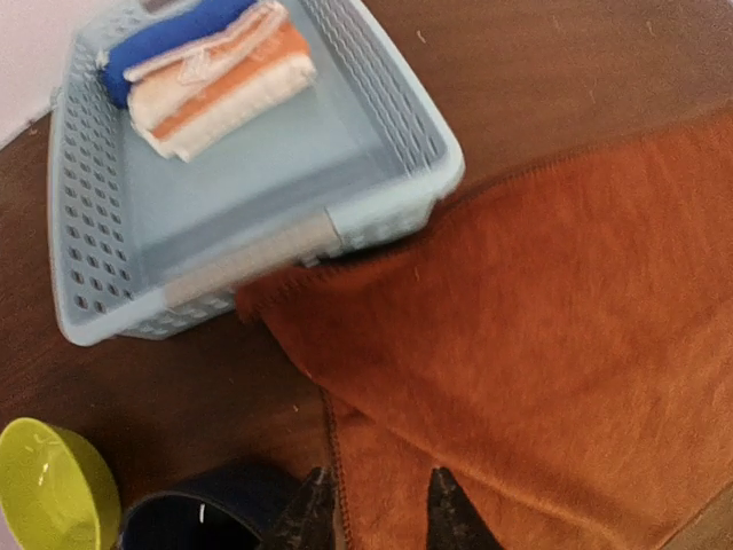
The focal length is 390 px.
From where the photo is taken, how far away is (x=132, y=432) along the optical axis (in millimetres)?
216

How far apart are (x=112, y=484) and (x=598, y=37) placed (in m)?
0.565

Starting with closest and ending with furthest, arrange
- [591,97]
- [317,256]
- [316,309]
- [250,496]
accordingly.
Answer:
[250,496] < [317,256] < [316,309] < [591,97]

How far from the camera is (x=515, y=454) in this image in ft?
0.681

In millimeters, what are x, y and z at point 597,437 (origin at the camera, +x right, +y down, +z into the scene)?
(142, 96, 207)

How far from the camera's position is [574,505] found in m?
0.197

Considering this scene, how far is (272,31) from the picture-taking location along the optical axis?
0.211 meters

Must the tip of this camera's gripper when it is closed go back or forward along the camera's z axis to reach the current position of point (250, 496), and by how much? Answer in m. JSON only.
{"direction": "forward", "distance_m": 0.061}

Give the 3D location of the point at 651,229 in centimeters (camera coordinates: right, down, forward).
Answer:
(20.7, -4.3, 23.7)

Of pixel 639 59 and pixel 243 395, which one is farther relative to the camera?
pixel 639 59

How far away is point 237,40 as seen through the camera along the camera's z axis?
0.691 feet

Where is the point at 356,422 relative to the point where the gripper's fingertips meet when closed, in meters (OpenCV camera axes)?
(-0.012, 0.026, 0.123)

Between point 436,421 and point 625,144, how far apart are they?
259 mm

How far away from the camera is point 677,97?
10.52 inches

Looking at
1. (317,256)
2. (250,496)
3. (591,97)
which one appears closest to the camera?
(250,496)

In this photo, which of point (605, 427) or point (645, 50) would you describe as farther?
point (645, 50)

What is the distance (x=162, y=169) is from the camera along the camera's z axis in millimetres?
257

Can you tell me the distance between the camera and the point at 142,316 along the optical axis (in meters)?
0.146

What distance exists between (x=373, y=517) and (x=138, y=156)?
31.6 cm

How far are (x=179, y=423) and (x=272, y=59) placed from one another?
247mm

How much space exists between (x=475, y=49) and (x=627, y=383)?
0.936ft

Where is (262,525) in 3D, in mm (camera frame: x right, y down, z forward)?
(-46, 96, 131)

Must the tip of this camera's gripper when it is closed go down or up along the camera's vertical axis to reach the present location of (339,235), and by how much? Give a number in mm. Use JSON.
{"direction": "up", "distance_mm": 74}

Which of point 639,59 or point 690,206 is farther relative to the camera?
point 639,59

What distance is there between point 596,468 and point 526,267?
0.462 ft

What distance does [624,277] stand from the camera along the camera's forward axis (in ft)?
0.754

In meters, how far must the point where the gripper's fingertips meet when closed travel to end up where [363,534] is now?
0.143
